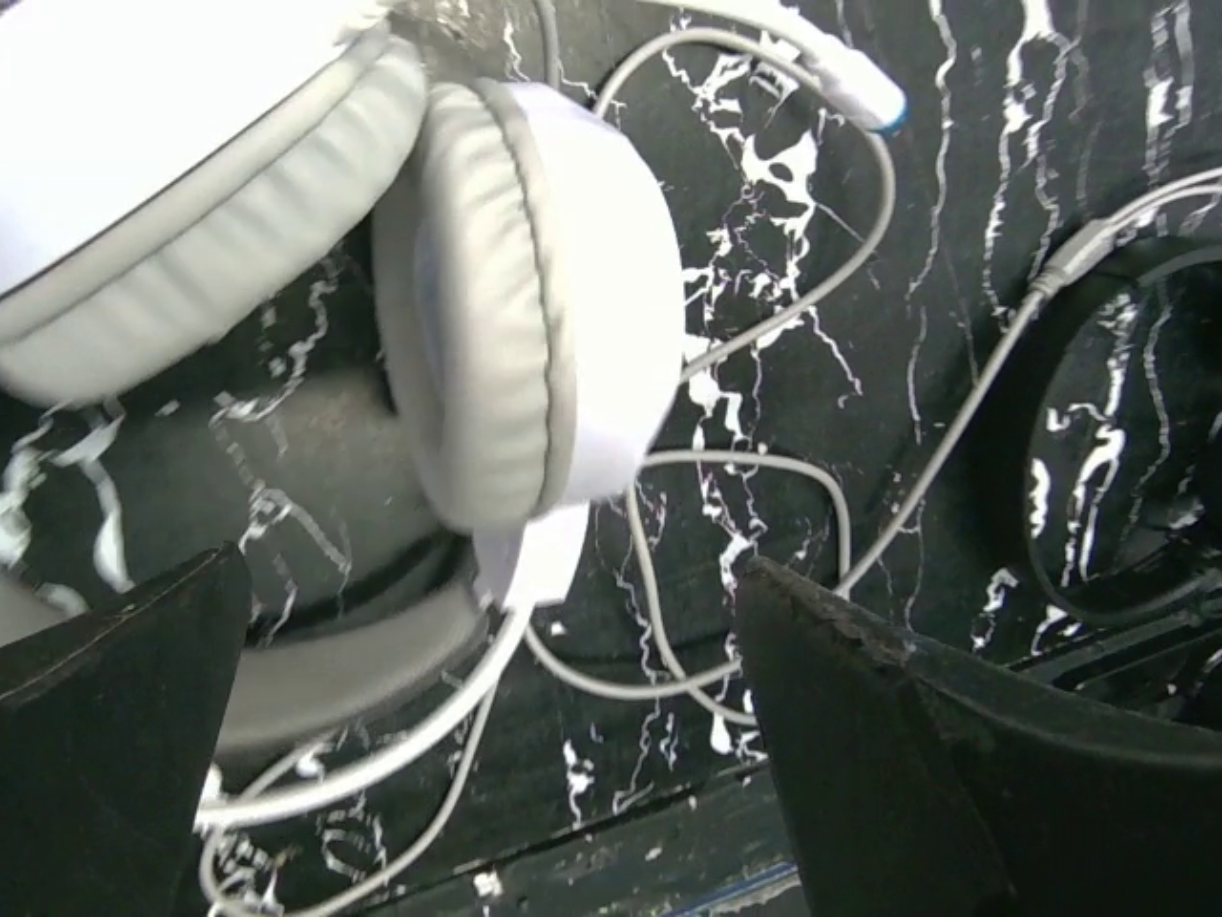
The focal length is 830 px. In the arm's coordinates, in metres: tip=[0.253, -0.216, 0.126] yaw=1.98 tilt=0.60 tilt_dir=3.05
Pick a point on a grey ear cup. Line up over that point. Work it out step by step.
Grey ear cup: pixel (470, 304)
Spot straight below the gripper: (434, 489)
Gap right in the image ~ 0.004 m
Gap up in the image ~ 0.043 m
Image right, in the arm's axes = (cos(yaw), sin(yaw)) = (cos(1.98), sin(1.98)) = (-0.398, 0.917)
Image up, in the arm's axes = (-sin(yaw), cos(yaw)) = (-0.917, -0.398)
Move = gap right * image right + gap up * image up = 0.004 * (-0.398, 0.917) + 0.043 * (-0.917, -0.398) = (-0.041, -0.013) m
New position = tip + move = (0.253, -0.216) + (-0.041, -0.013) = (0.212, -0.229) m
Length of the move = sqrt((-0.041)**2 + (-0.013)**2) = 0.043 m
Lined up before moving (within 0.02 m)? 0.043 >= 0.02, so no
